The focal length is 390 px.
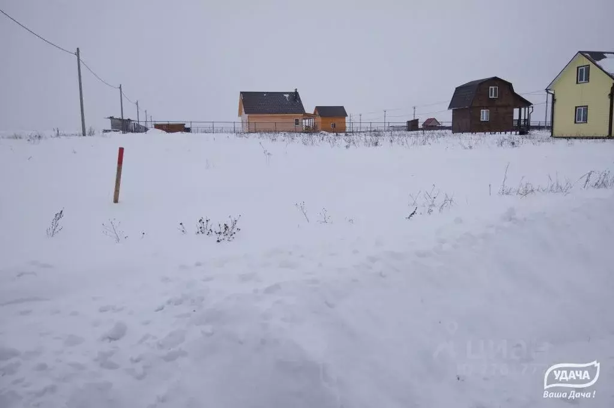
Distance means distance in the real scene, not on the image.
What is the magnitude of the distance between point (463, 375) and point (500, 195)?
15.8ft

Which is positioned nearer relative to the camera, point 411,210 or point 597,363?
point 597,363

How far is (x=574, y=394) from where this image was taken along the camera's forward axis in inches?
146

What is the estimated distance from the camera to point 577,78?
84.1 ft

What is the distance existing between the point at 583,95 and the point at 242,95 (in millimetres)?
33235

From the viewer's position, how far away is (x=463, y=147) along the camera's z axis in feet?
53.1

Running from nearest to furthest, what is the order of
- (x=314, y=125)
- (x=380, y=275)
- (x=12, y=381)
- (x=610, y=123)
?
(x=12, y=381), (x=380, y=275), (x=610, y=123), (x=314, y=125)

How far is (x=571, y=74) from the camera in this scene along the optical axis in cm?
2617

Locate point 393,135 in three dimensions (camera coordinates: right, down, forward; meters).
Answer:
(6.50, -5.15, 29.11)

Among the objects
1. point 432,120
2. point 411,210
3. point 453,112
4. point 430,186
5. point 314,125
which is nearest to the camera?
point 411,210

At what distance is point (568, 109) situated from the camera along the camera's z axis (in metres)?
26.8

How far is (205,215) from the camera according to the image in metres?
6.37

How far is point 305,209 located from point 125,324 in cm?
391

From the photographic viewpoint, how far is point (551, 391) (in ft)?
12.3

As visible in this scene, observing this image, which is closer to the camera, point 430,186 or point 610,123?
point 430,186

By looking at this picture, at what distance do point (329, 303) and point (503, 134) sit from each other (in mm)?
31271

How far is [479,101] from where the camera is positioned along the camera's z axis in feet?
114

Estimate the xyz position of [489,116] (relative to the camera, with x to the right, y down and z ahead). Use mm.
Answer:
(16587, -7926, 35250)

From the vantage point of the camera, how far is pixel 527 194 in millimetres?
7477

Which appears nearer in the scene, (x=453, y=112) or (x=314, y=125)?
(x=453, y=112)

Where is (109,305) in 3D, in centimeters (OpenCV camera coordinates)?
(-186, 95, 366)

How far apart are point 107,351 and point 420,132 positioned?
36613mm

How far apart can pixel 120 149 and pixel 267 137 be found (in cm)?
1434
